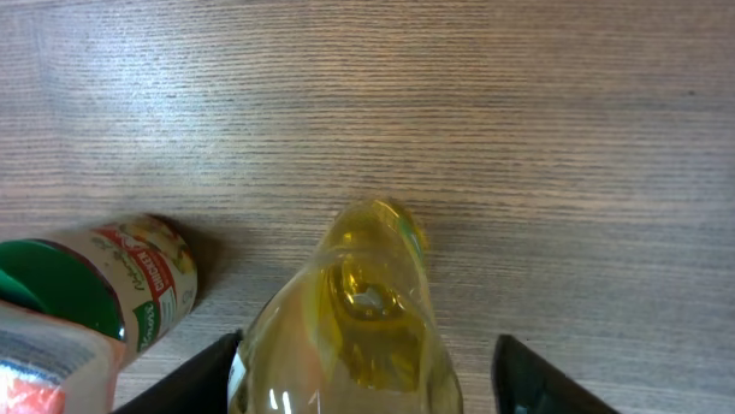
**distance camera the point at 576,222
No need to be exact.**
18 cm

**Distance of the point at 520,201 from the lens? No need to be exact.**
19 cm

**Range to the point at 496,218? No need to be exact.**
19 cm

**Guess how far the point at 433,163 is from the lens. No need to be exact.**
19 cm

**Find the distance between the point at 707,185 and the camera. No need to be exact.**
18 cm

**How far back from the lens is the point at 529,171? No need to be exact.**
18 cm

